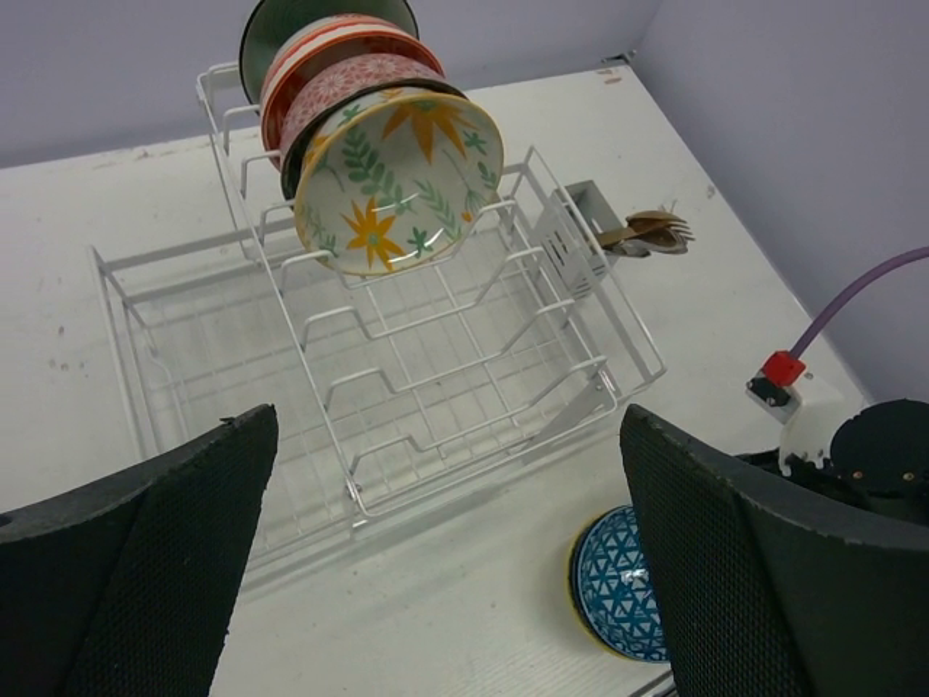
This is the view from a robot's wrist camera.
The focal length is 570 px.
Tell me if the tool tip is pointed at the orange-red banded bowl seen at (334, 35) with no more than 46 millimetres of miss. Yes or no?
No
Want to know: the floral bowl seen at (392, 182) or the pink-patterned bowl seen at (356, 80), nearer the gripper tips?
The pink-patterned bowl
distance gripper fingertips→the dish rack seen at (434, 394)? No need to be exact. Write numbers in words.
Four hundred nineteen millimetres
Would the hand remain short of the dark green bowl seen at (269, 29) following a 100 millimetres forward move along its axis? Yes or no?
Yes
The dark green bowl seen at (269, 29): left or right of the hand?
Left
